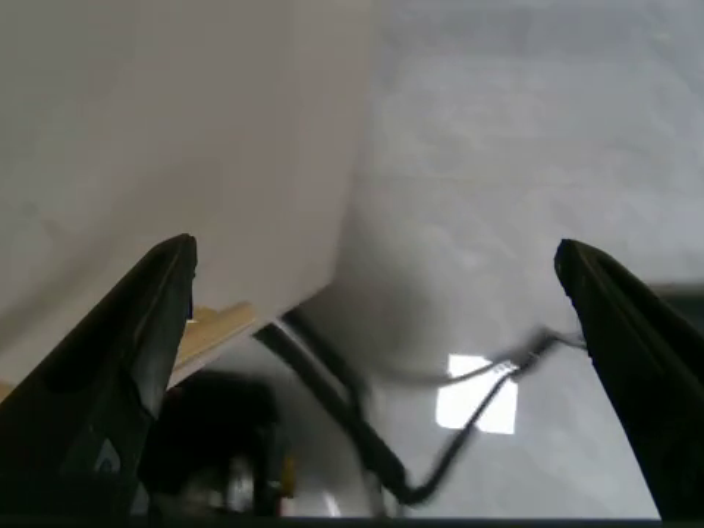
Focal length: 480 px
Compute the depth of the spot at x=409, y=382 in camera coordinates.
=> ~81.4 cm
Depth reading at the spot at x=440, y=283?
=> ~78.7 cm
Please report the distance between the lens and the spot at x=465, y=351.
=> ~79.8 cm
